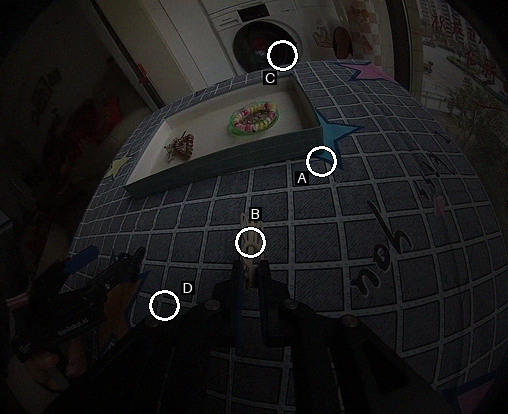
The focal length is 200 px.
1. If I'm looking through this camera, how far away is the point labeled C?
93.4 cm
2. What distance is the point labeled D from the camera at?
16.9 cm
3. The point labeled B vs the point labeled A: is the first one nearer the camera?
yes
